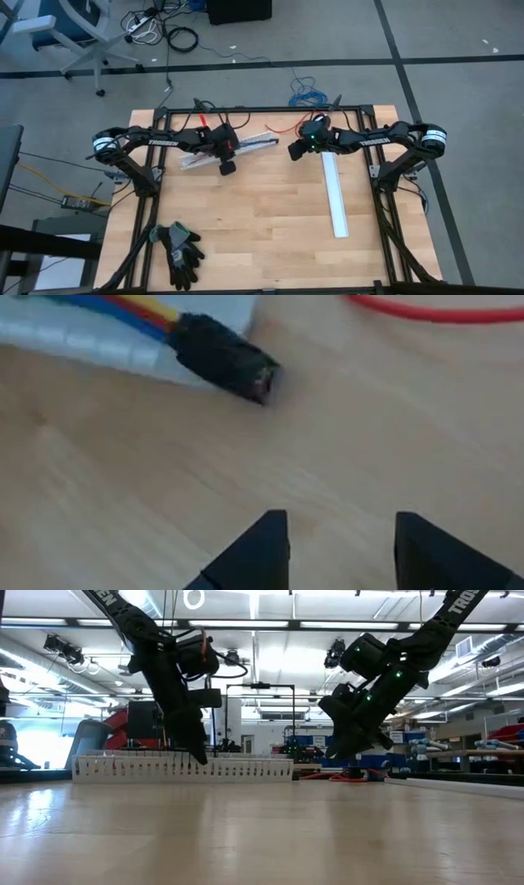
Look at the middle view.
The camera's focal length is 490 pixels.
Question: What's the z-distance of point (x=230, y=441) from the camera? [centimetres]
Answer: 18.2 cm

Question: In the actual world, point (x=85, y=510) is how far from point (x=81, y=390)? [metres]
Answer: 0.055 m

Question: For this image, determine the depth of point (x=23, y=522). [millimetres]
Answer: 201 mm

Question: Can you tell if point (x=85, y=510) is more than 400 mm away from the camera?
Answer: No

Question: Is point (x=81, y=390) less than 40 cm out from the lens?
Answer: Yes

